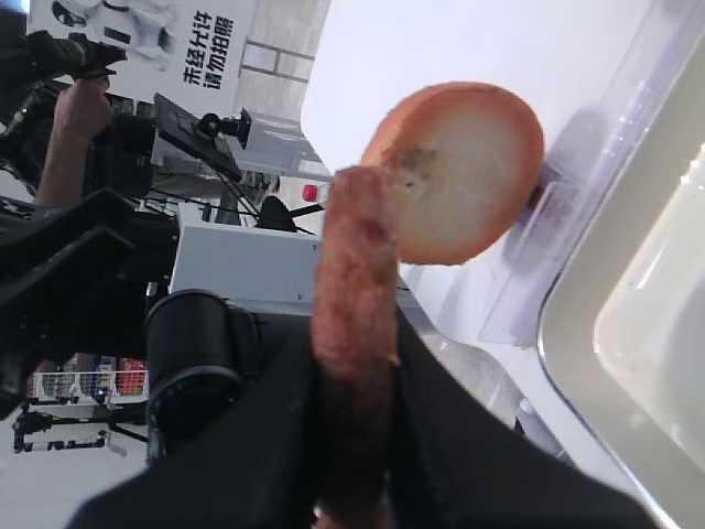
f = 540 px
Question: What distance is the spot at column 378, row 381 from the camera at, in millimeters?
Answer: 92 mm

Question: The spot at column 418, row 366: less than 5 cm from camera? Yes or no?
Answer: No

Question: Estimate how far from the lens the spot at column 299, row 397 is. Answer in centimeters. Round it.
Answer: 8 cm

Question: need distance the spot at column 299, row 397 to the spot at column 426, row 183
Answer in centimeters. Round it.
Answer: 18 cm

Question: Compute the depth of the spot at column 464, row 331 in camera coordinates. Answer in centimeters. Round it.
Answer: 33 cm

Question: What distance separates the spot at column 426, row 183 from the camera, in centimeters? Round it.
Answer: 25 cm

